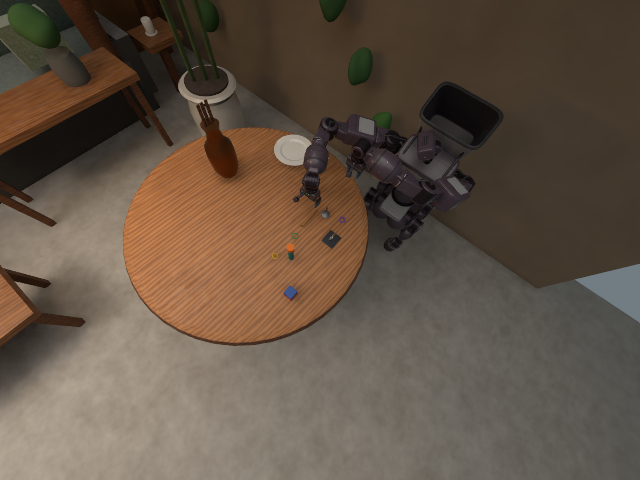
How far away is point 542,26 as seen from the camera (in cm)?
121.9

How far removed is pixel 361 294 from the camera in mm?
2245

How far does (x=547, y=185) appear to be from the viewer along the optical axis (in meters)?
1.704

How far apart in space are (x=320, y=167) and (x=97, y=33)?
2.464 m

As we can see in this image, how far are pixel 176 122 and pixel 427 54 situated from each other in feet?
8.521

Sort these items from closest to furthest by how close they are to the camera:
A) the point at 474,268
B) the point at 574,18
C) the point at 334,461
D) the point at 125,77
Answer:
the point at 574,18 → the point at 334,461 → the point at 125,77 → the point at 474,268

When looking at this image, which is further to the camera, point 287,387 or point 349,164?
point 287,387

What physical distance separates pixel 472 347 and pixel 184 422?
231.4 cm

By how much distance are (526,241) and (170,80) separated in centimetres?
415.9

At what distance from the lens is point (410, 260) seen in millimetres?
2411

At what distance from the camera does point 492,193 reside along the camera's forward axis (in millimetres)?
2003

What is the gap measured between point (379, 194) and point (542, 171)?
1.055 metres

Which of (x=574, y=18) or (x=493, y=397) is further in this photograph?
(x=493, y=397)

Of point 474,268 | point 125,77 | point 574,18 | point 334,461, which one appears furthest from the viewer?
point 474,268

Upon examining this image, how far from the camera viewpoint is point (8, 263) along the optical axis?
2.102 meters

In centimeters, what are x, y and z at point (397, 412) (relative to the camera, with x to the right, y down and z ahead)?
(58.8, 130.9, 191.7)

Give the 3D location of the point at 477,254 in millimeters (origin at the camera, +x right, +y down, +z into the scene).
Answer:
(1556, 143, 2495)

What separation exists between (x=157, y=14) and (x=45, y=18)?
1.756m

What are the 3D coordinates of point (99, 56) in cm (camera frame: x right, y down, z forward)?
(-179.6, -149.5, 205.8)

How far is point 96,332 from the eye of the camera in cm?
195.9

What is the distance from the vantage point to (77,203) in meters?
2.357

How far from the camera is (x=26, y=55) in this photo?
1.915 metres

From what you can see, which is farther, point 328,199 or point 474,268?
point 474,268
